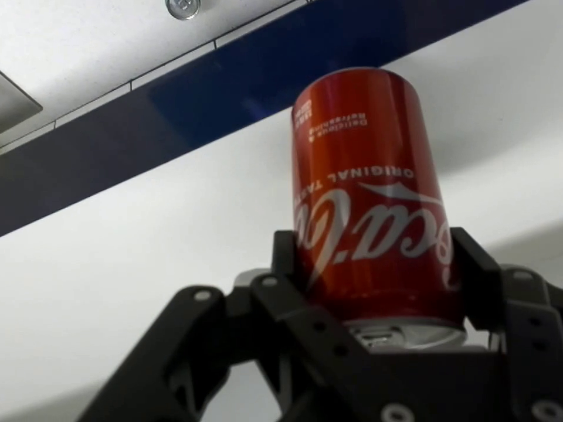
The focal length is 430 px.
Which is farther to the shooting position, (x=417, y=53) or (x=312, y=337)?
(x=417, y=53)

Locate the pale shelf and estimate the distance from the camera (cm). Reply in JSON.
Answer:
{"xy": [105, 251], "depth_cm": 26.4}

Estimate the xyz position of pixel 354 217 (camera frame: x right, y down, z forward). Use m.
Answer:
(0.024, 0.002, 0.139)

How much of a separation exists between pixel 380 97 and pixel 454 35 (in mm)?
58

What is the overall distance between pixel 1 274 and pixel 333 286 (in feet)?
0.757

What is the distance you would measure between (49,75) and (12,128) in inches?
7.01

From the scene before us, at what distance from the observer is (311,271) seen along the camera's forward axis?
140mm

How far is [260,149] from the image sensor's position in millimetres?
219

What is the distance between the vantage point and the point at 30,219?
23.6 centimetres

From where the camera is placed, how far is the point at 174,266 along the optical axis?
0.954ft

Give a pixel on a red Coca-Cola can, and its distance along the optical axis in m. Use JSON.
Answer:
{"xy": [368, 188], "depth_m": 0.143}

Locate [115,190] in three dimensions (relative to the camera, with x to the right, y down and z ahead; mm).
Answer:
(-86, -11, 225)

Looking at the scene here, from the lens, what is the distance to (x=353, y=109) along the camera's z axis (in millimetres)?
162

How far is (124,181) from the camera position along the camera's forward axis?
221 millimetres

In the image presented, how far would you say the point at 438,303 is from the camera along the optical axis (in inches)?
4.93

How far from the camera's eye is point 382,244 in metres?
0.132

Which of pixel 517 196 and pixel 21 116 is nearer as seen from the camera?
pixel 517 196

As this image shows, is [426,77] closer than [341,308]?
No

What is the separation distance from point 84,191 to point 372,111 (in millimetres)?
158
